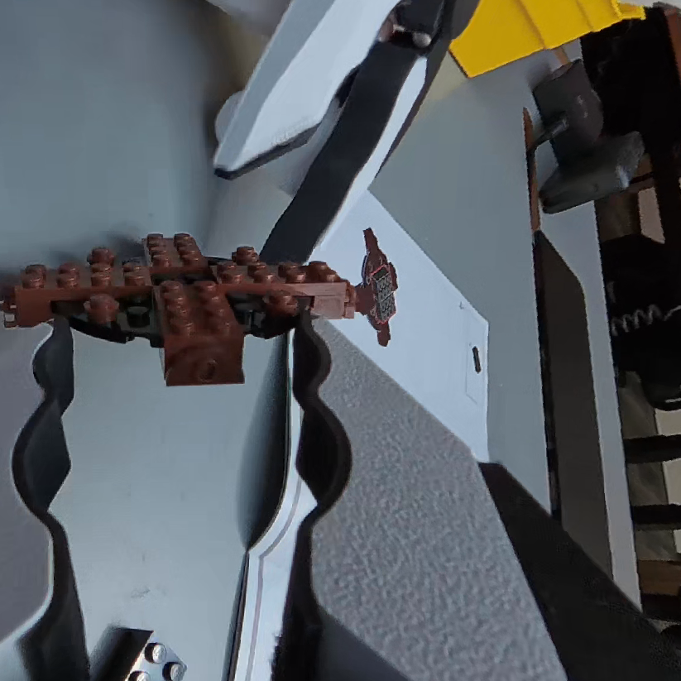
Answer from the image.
- Depth estimate for the spot at pixel (390, 457), please. I need it in inches. Leave out the unit.
= 3.8
- Determine whether the spot at pixel (134, 600) is positioned at a distance of less than 15 inches from the camera.
= Yes
- Depth to the spot at pixel (315, 567), please. I need it in inches. Leave out the unit.
= 3.0
- Depth order question: does the spot at pixel (363, 6) come after the spot at pixel (470, 160) going away from the camera?
= No
- Which is further off, the spot at pixel (544, 191) or the spot at pixel (309, 199)?
= spot at pixel (544, 191)
